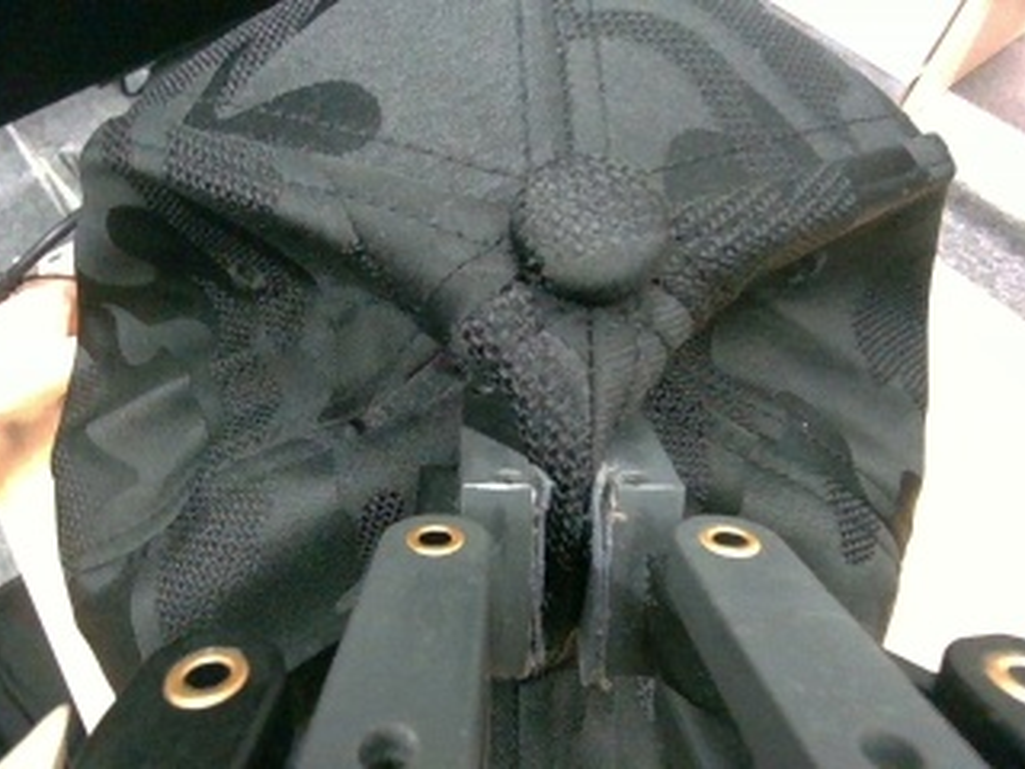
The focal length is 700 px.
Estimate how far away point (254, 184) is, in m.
0.087
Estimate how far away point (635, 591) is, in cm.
7.9
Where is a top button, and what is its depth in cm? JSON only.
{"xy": [587, 225], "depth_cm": 8.2}
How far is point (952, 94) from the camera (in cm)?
146.4
